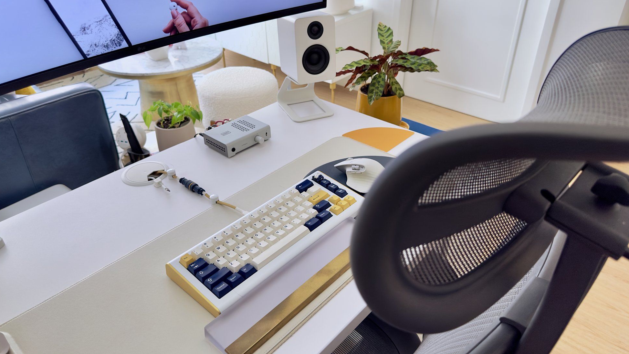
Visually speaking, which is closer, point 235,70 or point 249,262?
point 249,262

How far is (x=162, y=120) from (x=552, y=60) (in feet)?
6.53

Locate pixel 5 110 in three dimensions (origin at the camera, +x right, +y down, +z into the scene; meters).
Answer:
(-0.82, -0.18, 1.07)

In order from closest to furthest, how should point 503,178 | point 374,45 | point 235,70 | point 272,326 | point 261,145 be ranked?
point 503,178 < point 272,326 < point 261,145 < point 235,70 < point 374,45

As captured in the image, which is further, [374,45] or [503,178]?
[374,45]

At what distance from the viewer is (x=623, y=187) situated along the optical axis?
0.83 feet

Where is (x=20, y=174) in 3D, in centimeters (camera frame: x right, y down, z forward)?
(-83, -1, 115)

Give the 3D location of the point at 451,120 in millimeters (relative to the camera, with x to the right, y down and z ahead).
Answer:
(869, -361, 2579)

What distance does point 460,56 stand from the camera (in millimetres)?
2500

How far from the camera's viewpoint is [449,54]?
2543mm

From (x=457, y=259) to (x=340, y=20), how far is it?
2390mm

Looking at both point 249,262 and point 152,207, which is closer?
point 249,262

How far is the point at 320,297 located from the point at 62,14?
62 centimetres

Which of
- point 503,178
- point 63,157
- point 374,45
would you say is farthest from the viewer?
point 374,45

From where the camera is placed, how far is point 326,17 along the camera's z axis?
103 cm

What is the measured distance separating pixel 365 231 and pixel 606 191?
0.55 feet

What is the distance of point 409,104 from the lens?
2772 millimetres

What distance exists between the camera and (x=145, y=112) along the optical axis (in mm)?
1424

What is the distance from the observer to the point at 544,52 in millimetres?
2153

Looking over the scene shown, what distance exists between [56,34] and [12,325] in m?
0.46

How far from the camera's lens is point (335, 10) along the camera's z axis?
8.16 ft

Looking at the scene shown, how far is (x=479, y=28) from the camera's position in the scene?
2.35m

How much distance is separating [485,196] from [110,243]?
25.5 inches
